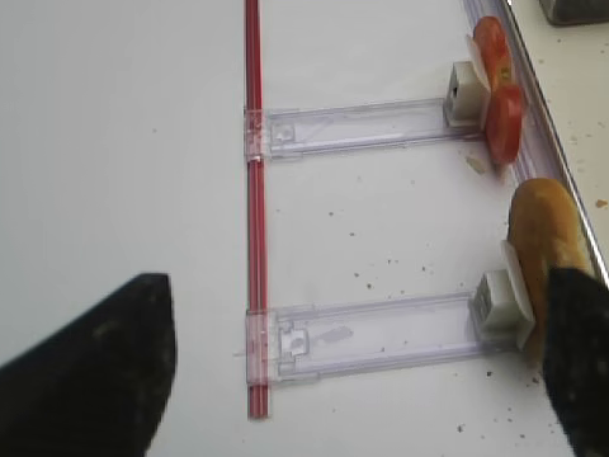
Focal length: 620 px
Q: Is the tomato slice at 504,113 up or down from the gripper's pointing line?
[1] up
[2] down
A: [2]
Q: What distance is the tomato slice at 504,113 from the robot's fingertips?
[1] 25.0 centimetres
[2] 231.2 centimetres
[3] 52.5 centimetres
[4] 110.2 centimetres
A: [1]
